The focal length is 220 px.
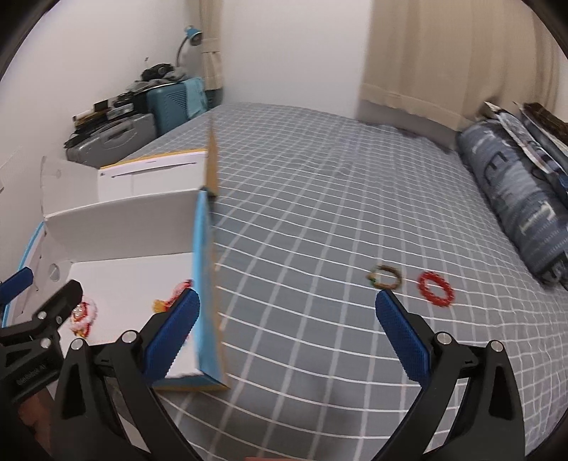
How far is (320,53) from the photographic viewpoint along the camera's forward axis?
848 millimetres

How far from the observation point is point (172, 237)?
307 mm

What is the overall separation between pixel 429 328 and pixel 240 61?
142.2 centimetres

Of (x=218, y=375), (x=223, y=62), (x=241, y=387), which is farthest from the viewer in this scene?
(x=223, y=62)

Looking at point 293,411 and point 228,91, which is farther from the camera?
point 228,91

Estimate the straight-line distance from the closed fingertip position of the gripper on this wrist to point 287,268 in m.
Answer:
0.207

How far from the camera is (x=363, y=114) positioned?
99.7 cm

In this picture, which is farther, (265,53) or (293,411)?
(265,53)

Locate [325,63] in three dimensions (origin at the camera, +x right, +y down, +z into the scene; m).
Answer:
(0.186, -0.870, 0.879)

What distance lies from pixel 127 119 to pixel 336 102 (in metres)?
1.057

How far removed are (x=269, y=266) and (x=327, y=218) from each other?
6.96 inches

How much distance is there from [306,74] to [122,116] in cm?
95.6

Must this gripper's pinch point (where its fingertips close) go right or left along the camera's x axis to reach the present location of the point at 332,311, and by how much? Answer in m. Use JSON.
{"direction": "right", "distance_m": 0.057}

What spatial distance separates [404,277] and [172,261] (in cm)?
39.3

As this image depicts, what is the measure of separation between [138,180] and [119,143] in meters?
0.496

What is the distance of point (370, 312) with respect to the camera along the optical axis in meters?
0.282

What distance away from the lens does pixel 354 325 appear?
0.265 m

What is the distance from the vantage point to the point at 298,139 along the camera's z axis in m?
0.838

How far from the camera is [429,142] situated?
90.0 centimetres

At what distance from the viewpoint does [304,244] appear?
381 millimetres

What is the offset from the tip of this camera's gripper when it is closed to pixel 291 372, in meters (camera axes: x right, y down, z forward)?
(0.001, 0.128, 0.086)

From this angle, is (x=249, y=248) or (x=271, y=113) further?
(x=271, y=113)

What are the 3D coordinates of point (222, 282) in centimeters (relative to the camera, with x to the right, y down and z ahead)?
(-10.0, 7.6, 30.7)

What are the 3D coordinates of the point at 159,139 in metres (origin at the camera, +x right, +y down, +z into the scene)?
(-0.587, -0.410, 0.792)

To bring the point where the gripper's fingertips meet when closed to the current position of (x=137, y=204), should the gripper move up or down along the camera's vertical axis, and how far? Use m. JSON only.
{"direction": "up", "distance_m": 0.074}

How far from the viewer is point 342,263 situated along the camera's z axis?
0.352m

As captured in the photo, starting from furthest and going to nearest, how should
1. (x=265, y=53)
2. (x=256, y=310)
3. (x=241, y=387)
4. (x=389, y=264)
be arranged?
(x=265, y=53) > (x=389, y=264) > (x=256, y=310) > (x=241, y=387)
